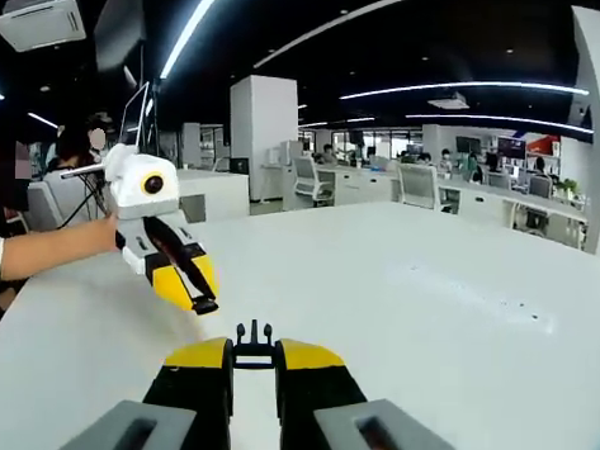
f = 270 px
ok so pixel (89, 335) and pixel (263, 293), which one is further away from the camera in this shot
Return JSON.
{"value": "pixel (263, 293)"}

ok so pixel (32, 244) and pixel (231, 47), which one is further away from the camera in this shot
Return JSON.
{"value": "pixel (231, 47)"}

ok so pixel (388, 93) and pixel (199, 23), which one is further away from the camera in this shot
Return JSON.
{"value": "pixel (388, 93)"}

